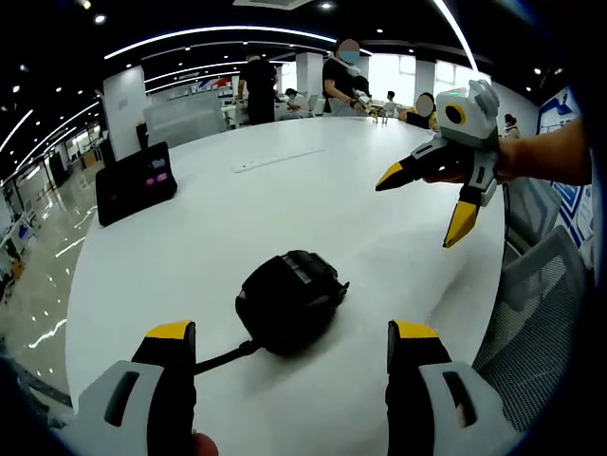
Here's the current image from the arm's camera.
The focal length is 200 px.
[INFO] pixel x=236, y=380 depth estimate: 14.6cm
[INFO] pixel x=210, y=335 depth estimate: 18.2cm
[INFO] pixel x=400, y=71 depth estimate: 376.4cm
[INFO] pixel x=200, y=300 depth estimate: 21.7cm
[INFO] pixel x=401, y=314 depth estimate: 19.7cm
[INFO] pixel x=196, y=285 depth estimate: 23.4cm
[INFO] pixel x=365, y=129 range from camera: 99.4cm
